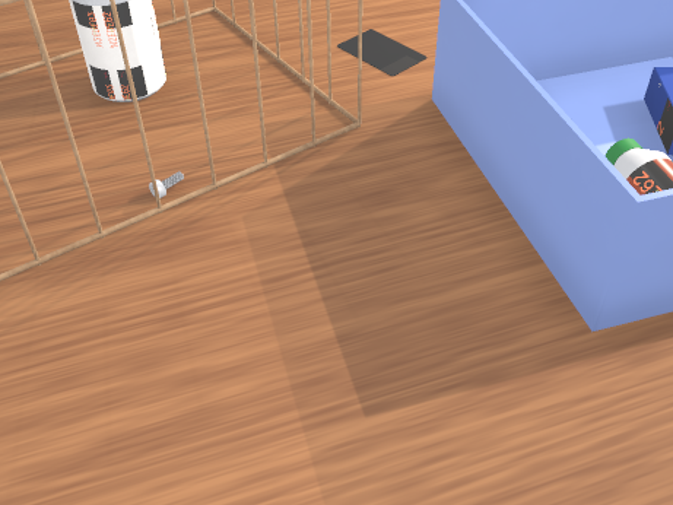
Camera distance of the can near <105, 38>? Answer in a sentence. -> The can near <105, 38> appears at a camera distance of 66.8 cm.
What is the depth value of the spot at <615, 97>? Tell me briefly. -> The depth at the spot at <615, 97> is 71.4 cm.
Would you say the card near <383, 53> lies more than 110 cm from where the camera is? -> No.
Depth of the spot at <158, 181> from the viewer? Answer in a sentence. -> The z-distance from the camera to the spot at <158, 181> is 61.3 cm.
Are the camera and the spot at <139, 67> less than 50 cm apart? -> No.
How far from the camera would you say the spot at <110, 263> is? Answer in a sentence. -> In camera coordinates, the spot at <110, 263> has a depth of 56.9 cm.
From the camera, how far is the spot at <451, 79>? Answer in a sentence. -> The spot at <451, 79> has a depth from the camera of 66.1 cm.
